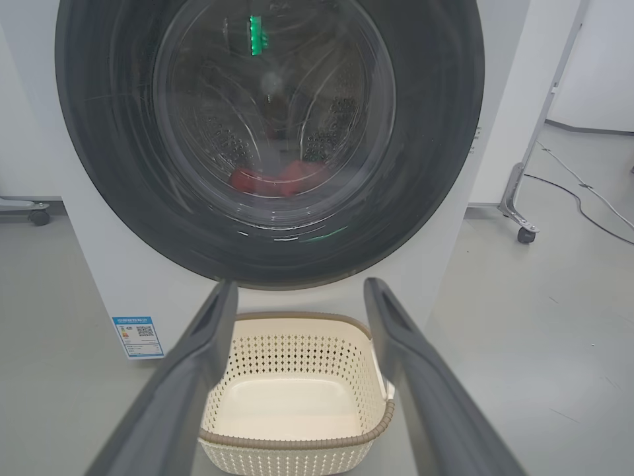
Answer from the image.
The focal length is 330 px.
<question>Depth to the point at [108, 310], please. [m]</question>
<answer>Close to 0.485 metres.</answer>
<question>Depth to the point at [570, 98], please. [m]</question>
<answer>Close to 2.491 metres.</answer>
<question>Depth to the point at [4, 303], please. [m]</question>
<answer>Close to 0.672 metres.</answer>
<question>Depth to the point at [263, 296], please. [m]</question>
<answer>Close to 0.508 metres.</answer>
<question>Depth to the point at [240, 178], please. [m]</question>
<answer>Close to 0.495 metres.</answer>
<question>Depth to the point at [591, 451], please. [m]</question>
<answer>Close to 0.508 metres.</answer>
